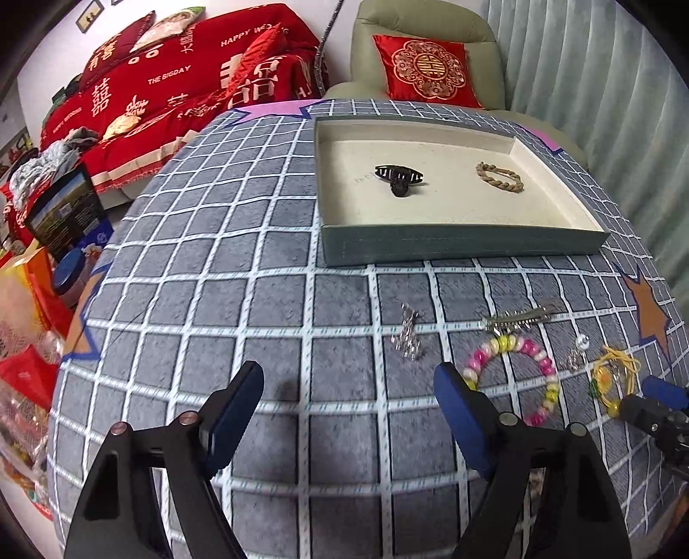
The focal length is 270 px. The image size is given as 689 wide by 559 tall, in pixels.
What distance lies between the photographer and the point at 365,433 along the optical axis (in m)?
0.116

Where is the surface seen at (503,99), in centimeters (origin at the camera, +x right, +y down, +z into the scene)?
(77.8, -97.5, 88.1)

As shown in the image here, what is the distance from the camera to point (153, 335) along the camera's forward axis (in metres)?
0.141

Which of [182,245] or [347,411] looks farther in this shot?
[182,245]

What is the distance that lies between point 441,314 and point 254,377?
0.110m

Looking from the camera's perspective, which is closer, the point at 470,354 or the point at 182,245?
the point at 470,354

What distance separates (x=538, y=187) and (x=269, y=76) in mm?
842

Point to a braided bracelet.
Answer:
(499, 176)

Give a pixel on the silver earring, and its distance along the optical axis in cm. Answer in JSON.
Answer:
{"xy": [406, 333], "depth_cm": 14.7}

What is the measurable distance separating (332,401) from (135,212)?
291mm

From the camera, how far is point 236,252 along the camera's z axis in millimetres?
182

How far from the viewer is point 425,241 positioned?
16.1cm

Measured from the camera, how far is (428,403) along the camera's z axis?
0.124 m

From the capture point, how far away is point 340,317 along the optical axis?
15.2cm

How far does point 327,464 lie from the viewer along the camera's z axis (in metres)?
0.107

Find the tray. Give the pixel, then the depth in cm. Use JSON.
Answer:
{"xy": [451, 245], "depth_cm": 16.7}

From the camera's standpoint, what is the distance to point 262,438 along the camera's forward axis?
11.3 cm

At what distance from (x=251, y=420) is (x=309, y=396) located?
0.033m

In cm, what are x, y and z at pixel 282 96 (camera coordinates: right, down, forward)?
(-21.5, -65.3, 67.9)

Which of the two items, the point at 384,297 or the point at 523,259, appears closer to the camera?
the point at 384,297
